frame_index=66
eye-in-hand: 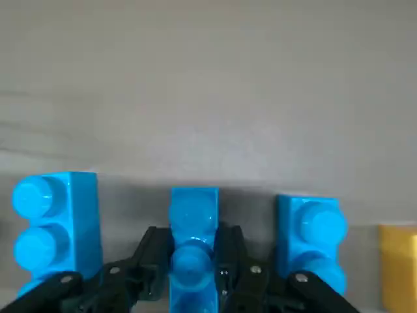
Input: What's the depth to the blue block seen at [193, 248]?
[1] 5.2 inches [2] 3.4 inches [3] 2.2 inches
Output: 1
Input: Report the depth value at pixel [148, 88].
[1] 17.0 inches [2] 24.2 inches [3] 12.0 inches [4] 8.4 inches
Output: 4
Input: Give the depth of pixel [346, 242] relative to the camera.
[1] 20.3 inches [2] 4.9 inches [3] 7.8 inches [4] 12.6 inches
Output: 3
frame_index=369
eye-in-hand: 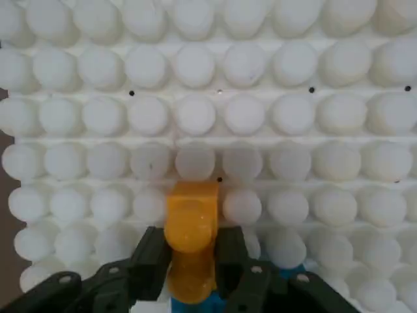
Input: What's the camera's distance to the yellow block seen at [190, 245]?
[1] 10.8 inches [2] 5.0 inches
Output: 2
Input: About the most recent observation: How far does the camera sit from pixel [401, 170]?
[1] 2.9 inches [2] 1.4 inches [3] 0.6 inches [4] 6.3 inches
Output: 4
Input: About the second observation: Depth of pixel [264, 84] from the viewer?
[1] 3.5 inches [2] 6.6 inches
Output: 2
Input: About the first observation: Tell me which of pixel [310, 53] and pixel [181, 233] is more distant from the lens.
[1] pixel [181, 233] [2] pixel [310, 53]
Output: 2
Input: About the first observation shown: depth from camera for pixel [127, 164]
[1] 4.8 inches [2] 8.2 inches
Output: 2
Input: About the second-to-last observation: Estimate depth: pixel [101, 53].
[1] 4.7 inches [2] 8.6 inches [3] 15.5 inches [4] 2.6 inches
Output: 2
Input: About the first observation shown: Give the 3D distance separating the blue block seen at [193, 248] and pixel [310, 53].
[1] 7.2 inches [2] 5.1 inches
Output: 1
